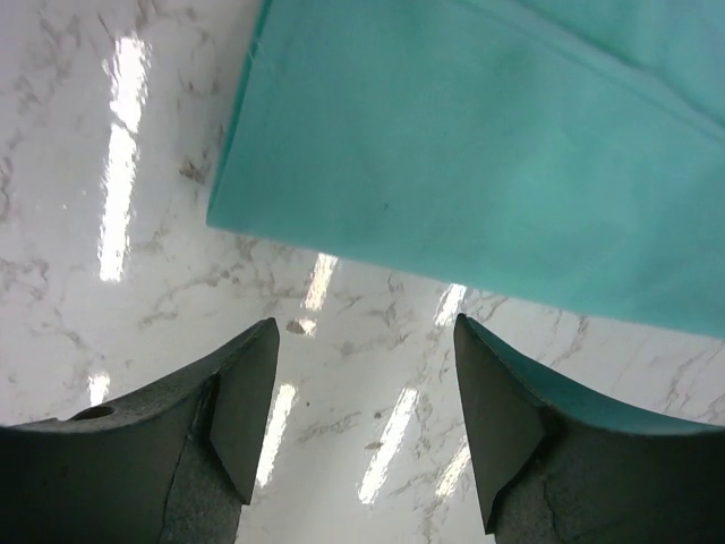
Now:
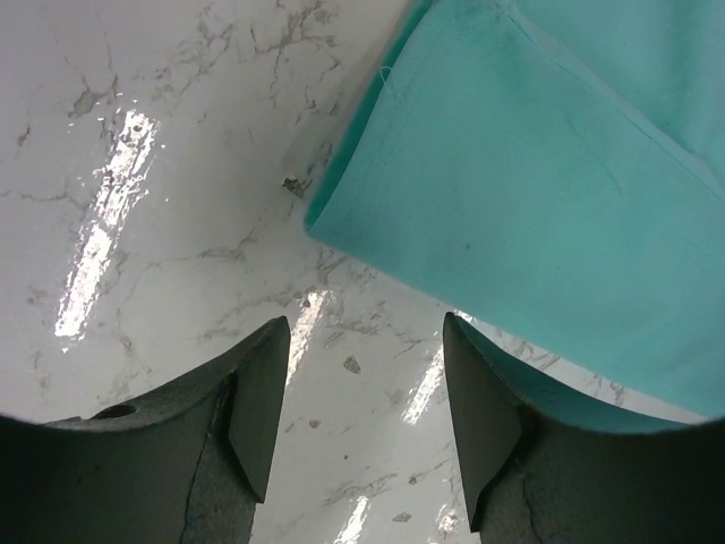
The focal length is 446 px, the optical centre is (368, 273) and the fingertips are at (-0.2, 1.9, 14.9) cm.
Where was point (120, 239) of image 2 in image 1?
[36, 250]
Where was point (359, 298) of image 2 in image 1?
[288, 268]
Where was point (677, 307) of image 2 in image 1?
[637, 231]
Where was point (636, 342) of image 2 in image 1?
[594, 273]
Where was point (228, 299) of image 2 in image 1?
[157, 287]
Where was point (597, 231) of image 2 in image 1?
[535, 167]
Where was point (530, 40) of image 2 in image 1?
out of view
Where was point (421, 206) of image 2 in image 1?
[330, 173]
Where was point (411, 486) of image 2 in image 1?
[377, 420]
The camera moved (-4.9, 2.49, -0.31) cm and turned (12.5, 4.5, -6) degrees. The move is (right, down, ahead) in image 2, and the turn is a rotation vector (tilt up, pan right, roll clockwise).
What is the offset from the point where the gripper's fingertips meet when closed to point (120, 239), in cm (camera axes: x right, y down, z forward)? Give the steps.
Match in image 1: (36, 250)
Lens distortion: small
Corrected for the turn = (36, 250) rotated by (-12.5, -4.5, 6) degrees = (-24, 310)
Disparity in x = -24 - 120 = -144 px
Pixels from centre = -24 - 368 = -392 px
Depth = (focal length * move right - pixels from centre * move ahead) / disparity = (446 * (-4.9) - (-392) * (-0.31)) / (-144) = (-2185.4 - 121.52) / (-144) = -2306.92 / (-144) = 16.0 cm
Right of the camera = (x - centre x) * depth / focal length = (120 - 368) * 16.0 / 446 = -8.9 cm
Down from the camera = (y - centre y) * depth / focal length = (239 - 273) * 16.0 / 446 = -1.2 cm
Offset = (right, down, depth) - fingertips = (-8.9, -1.2, 16.0) - (-0.2, 1.9, 14.9) = (-8.7, -3.1, 1.1) cm
Between the fingers? no
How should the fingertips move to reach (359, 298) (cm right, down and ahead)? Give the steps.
Match in image 1: (288, 268)
Lens distortion: small
Corrected for the turn = (288, 268) rotated by (-12.5, -4.5, 6) degrees = (245, 357)
Disparity in x = 245 - 359 = -114 px
Pixels from centre = 245 - 368 = -123 px
Depth = (focal length * move right - pixels from centre * move ahead) / disparity = (446 * (-4.9) - (-123) * (-0.31)) / (-114) = (-2185.4 - 38.13) / (-114) = -2223.53 / (-114) = 19.5 cm
Right of the camera = (x - centre x) * depth / focal length = (359 - 368) * 19.5 / 446 = -0.4 cm
Down from the camera = (y - centre y) * depth / focal length = (298 - 273) * 19.5 / 446 = 1.1 cm
Offset = (right, down, depth) - fingertips = (-0.4, 1.1, 19.5) - (-0.2, 1.9, 14.9) = (-0.2, -0.8, 4.6) cm
Between the fingers? no
